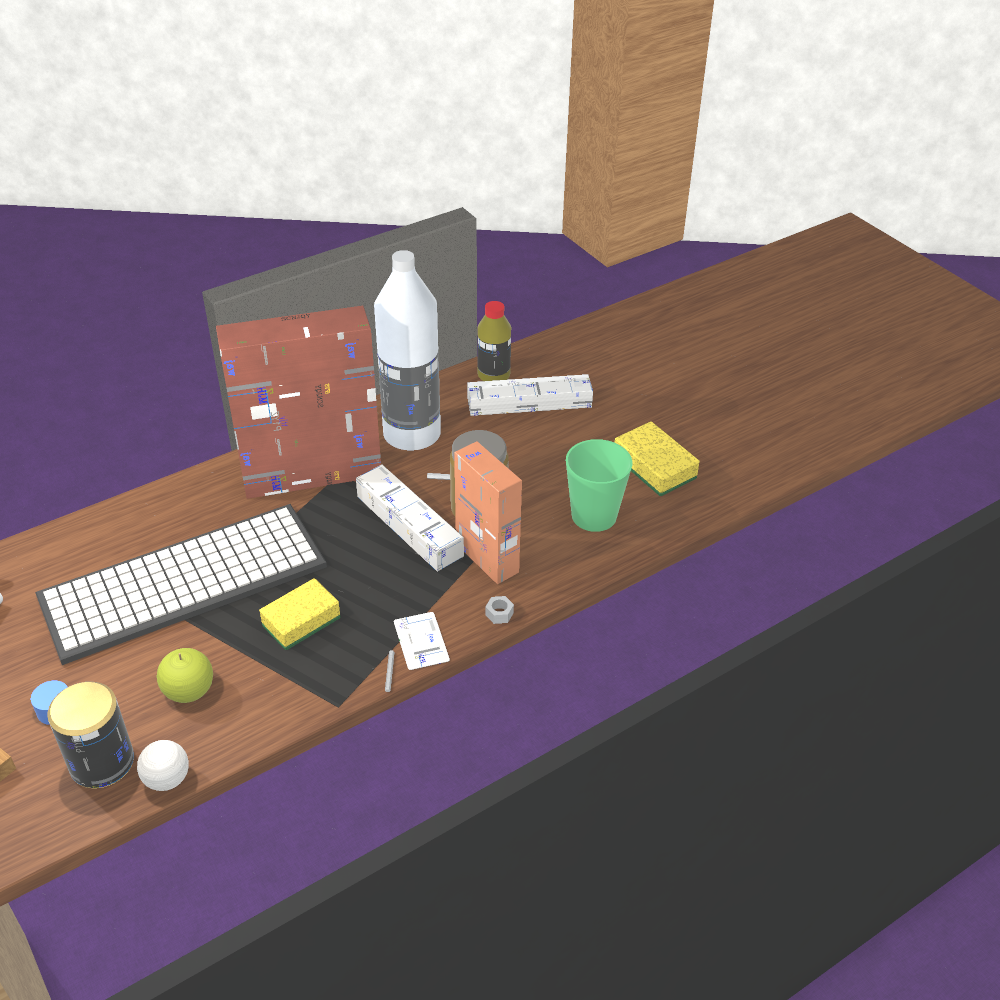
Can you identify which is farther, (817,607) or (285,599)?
(285,599)

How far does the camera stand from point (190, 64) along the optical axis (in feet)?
12.34

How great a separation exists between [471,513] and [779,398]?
2.001ft

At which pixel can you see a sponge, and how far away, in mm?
(300, 614), 1549 mm

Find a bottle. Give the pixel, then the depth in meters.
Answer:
(494,344), 1.902 meters

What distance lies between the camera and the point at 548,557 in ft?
5.49

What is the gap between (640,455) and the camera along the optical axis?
1777mm

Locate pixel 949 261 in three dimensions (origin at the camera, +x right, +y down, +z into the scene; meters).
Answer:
(1.465, -0.777, 3.965)

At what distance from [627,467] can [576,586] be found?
7.14 inches

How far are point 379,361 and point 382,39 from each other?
2252 millimetres

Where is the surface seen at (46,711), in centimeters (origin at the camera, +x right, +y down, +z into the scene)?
(-53.8, 25.1, 144.4)

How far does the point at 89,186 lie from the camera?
4086 millimetres

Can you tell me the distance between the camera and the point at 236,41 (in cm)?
369.9

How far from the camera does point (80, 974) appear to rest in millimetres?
2198

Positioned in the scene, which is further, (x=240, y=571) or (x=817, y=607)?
(x=240, y=571)

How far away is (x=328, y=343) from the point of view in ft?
5.27

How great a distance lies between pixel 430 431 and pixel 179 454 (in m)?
1.59

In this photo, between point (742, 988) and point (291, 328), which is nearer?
point (291, 328)

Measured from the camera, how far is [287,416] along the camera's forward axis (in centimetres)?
167.0
